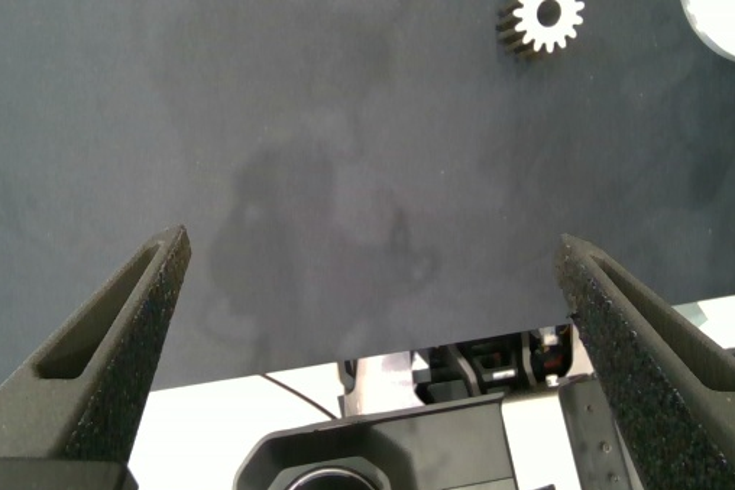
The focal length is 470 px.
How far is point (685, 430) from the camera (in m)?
0.076
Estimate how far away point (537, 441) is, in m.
0.385
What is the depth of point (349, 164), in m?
0.302
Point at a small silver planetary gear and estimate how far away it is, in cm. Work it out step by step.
Pixel: (537, 23)
Edge pixels: (498, 28), (575, 28)
Size in the image = 575 - 498 = 77 px
Actual size ~ 4.3 cm
Depth = focal length * actual size / size in the image = 470 * 4.3 / 77 = 26.2 cm
